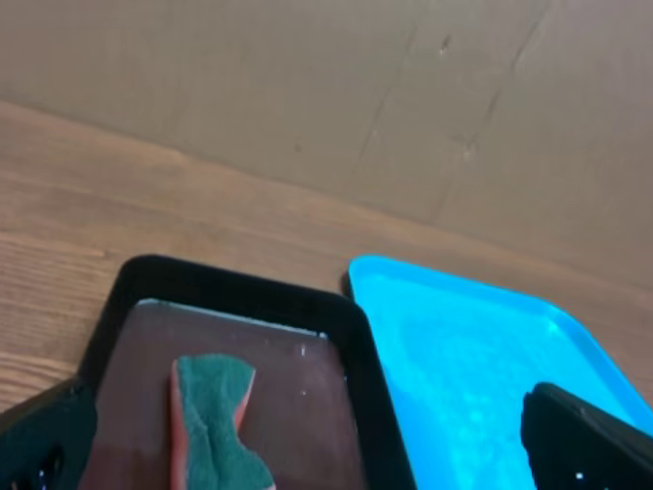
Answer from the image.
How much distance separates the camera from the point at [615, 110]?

62.1 centimeters

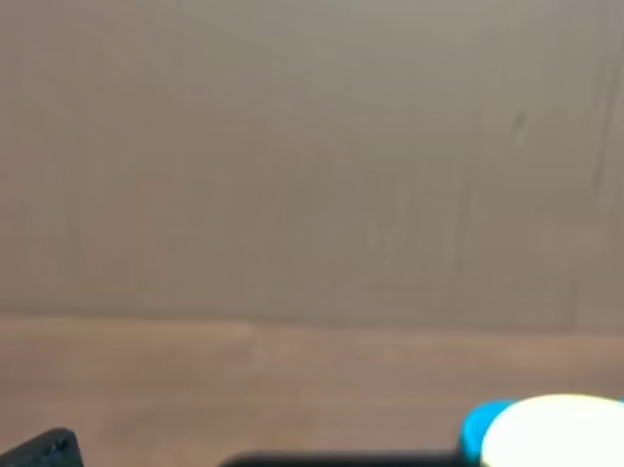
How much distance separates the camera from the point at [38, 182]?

61.8 centimeters

